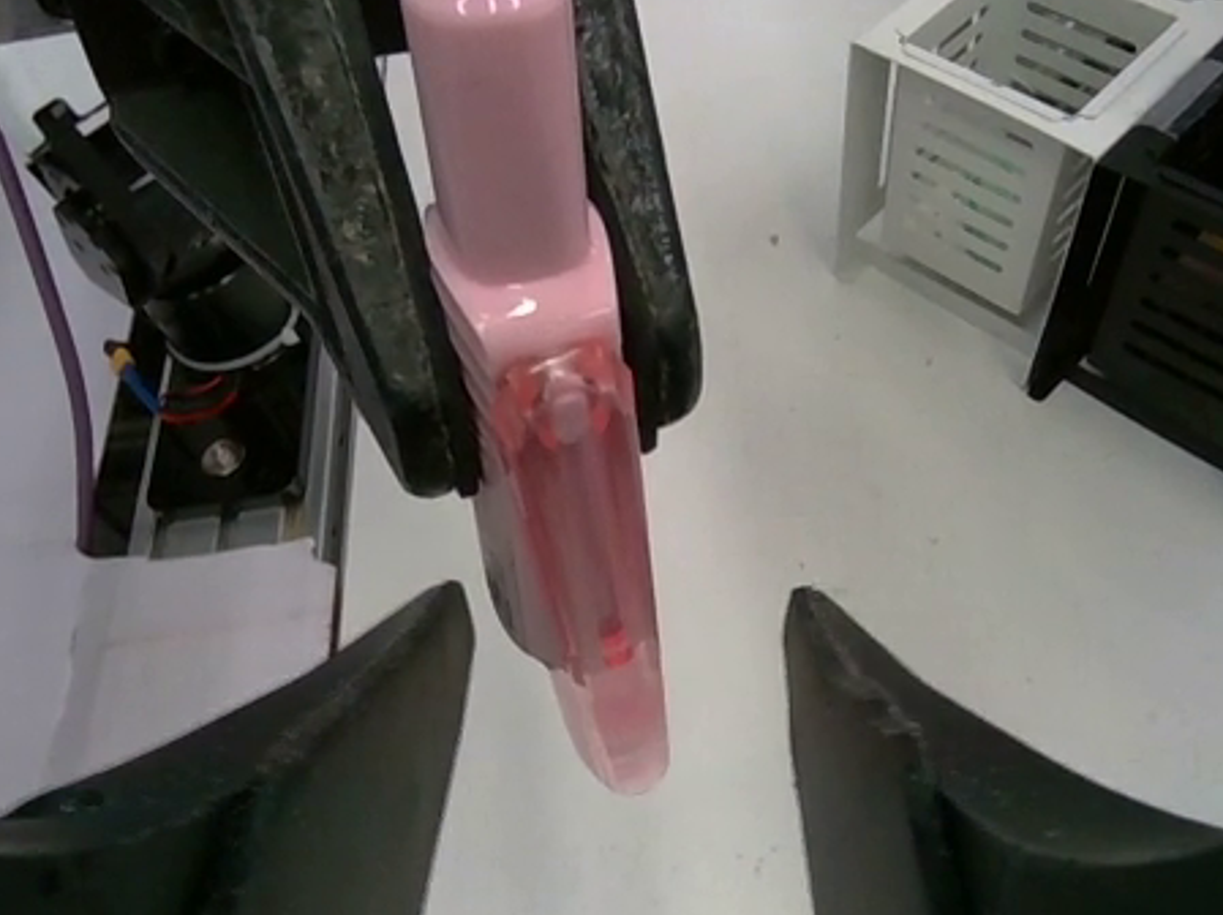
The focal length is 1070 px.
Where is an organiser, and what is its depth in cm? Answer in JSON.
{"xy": [987, 96], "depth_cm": 38.5}
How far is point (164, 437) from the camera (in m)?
0.487
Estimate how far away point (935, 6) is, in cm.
41.6
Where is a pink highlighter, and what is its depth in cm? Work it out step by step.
Location: (516, 232)
Opposite edges: (450, 322), (615, 296)
Apparent size = √((615 − 450)² + (322 − 296)²) = 167 px
True size ≈ 1.3 cm
Depth = focal length × true size ÷ apparent size = 1070 × 1.3 ÷ 167 = 8.3 cm
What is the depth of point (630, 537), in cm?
9.5
